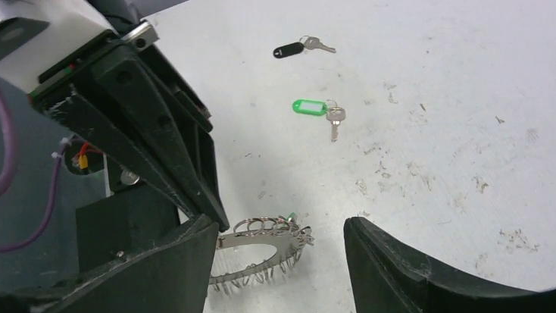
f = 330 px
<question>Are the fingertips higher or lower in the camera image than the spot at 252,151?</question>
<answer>Lower.</answer>
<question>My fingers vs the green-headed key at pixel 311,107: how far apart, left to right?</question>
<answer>Right: 40mm.</answer>
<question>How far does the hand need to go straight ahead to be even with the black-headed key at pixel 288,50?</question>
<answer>398mm.</answer>
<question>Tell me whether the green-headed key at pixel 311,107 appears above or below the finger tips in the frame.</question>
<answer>Above.</answer>
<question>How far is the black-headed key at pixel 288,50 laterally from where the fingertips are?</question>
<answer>Right: 9mm.</answer>
